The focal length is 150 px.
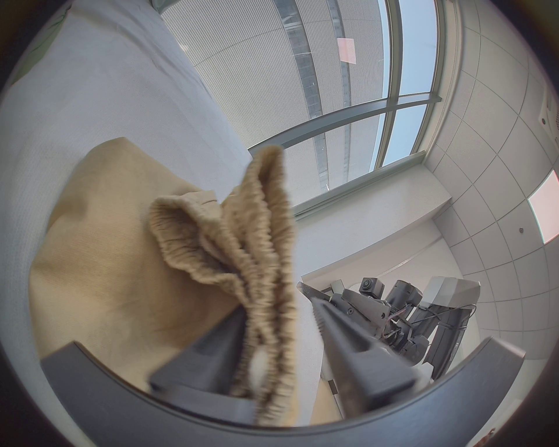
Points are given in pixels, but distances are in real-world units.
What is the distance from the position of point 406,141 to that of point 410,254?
1.854m

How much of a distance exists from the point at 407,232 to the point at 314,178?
1.880 metres

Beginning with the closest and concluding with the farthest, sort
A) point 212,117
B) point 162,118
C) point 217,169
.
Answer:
point 162,118, point 217,169, point 212,117

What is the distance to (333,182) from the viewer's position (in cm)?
195.5

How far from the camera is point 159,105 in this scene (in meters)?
0.193

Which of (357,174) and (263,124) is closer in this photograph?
(263,124)

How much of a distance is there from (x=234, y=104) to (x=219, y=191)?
98.7 centimetres

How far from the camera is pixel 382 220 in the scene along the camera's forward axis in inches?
69.30

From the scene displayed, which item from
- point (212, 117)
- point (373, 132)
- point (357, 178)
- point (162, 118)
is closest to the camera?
point (162, 118)

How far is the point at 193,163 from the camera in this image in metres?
0.264

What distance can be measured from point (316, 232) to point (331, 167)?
2.756 feet

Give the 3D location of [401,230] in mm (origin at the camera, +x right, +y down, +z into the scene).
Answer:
(1652, 83, 1715)

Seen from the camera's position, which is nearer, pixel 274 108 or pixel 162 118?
pixel 162 118

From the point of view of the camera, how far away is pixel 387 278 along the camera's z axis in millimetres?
2109

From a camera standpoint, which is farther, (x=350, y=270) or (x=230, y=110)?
(x=350, y=270)

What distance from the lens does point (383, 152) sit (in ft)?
5.800

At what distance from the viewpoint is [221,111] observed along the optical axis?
73.0cm

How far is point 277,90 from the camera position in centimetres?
90.1

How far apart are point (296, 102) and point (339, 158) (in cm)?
85.2

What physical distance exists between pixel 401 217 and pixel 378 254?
31.16 inches

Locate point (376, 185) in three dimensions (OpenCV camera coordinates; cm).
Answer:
(138.2, -54.4, 188.6)

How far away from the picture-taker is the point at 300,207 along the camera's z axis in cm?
193.2

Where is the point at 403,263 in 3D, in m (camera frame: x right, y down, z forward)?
(2.114, 0.680, 2.090)
